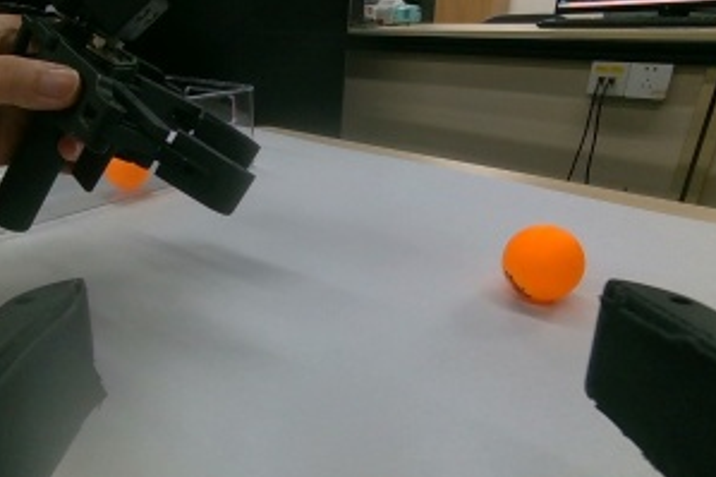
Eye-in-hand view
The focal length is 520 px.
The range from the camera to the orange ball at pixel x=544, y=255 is 25.9 cm.
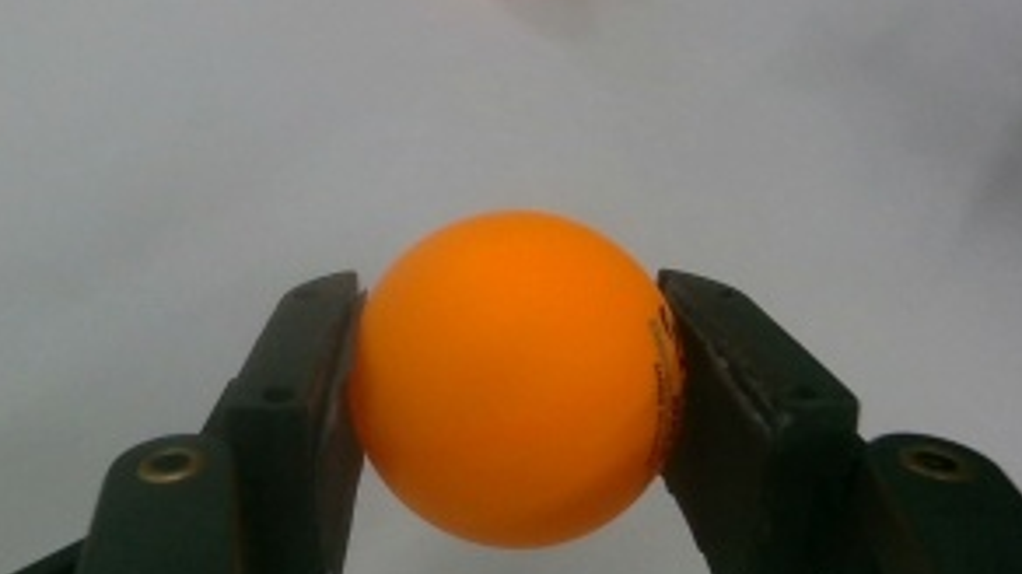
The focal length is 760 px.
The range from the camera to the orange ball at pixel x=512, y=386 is 6.9 cm.
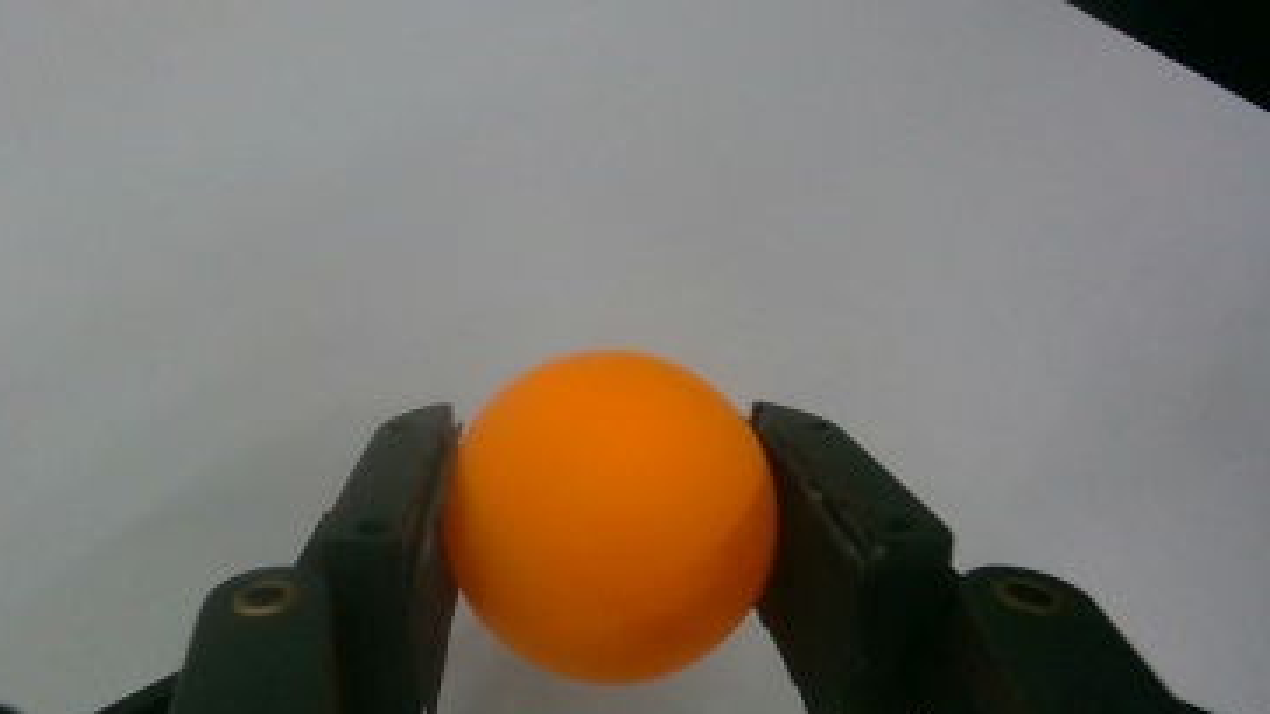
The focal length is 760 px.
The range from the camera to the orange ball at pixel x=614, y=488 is 6.8 cm.
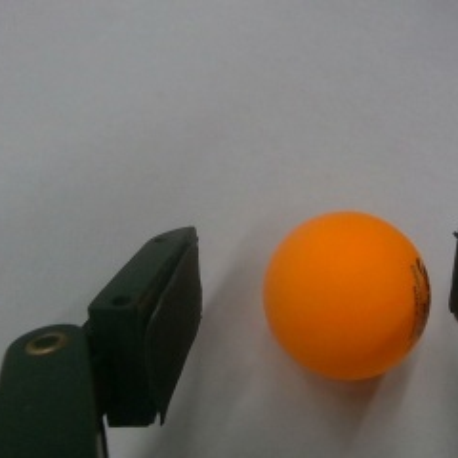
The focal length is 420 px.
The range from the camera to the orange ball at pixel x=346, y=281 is 8.9 cm.
